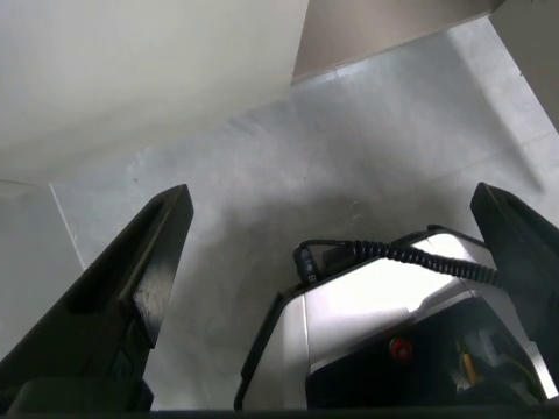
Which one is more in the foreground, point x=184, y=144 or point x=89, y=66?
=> Point x=89, y=66.
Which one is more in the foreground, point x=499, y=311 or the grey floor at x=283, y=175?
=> Point x=499, y=311.
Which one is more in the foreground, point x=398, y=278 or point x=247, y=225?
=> Point x=398, y=278.
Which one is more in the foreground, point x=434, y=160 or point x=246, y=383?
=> Point x=246, y=383.
